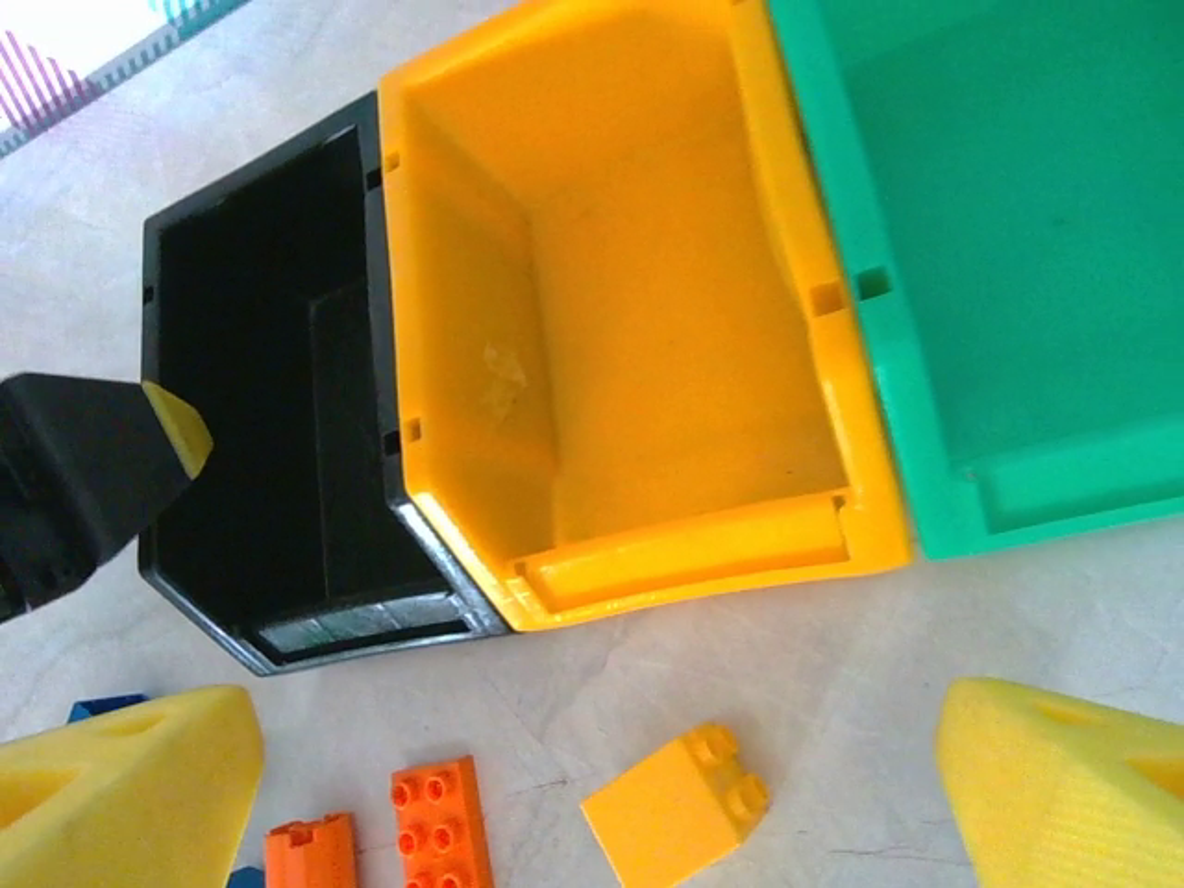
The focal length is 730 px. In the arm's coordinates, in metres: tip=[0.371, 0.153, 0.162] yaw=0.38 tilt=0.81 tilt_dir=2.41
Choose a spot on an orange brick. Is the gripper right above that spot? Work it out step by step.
Orange brick: pixel (433, 796)
Going straight down, the gripper lands at: (799, 663)
Gap right in the picture ≈ -0.130 m
Gap up in the picture ≈ -0.046 m
Picture right, in the arm's axes = (cos(yaw), sin(yaw)) = (cos(0.38), sin(0.38)) = (0.929, 0.371)
Picture up, in the arm's axes = (-sin(yaw), cos(yaw)) = (-0.371, 0.929)
Move = gap right × picture right + gap up × picture up = -0.130 × (0.929, 0.371) + (-0.046) × (-0.371, 0.929) = (-0.104, -0.091) m
Target = tip + move = (0.371, 0.153) + (-0.104, -0.091) = (0.267, 0.062) m
Distance to move = √((-0.104)² + (-0.091)²) = 0.138 m
Lined up (within 0.02 m)? 0.138 ≥ 0.02, so no
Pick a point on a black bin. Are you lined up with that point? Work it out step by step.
Black bin: pixel (289, 554)
Going straight down, the gripper lands at: (799, 663)
Gap right in the picture ≈ -0.188 m
Gap up in the picture ≈ 0.042 m
Picture right, in the arm's axes = (cos(yaw), sin(yaw)) = (cos(0.38), sin(0.38)) = (0.929, 0.371)
Picture up, in the arm's axes = (-sin(yaw), cos(yaw)) = (-0.371, 0.929)
Move = gap right × picture right + gap up × picture up = -0.188 × (0.929, 0.371) + 0.042 × (-0.371, 0.929) = (-0.190, -0.031) m
Target = tip + move = (0.371, 0.153) + (-0.190, -0.031) = (0.181, 0.122) m
Distance to move = √((-0.190)² + (-0.031)²) = 0.193 m
Lined up (within 0.02 m)? 0.193 ≥ 0.02, so no
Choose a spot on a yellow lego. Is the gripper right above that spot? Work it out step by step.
Yellow lego: pixel (679, 809)
Going straight down, the gripper lands at: (799, 663)
Gap right in the picture ≈ -0.031 m
Gap up in the picture ≈ -0.038 m
Picture right, in the arm's axes = (cos(yaw), sin(yaw)) = (cos(0.38), sin(0.38)) = (0.929, 0.371)
Picture up, in the arm's axes = (-sin(yaw), cos(yaw)) = (-0.371, 0.929)
Move = gap right × picture right + gap up × picture up = -0.031 × (0.929, 0.371) + (-0.038) × (-0.371, 0.929) = (-0.015, -0.047) m
Target = tip + move = (0.371, 0.153) + (-0.015, -0.047) = (0.356, 0.106) m
Distance to move = √((-0.015)² + (-0.047)²) = 0.049 m
Lined up (within 0.02 m)? 0.049 ≥ 0.02, so no
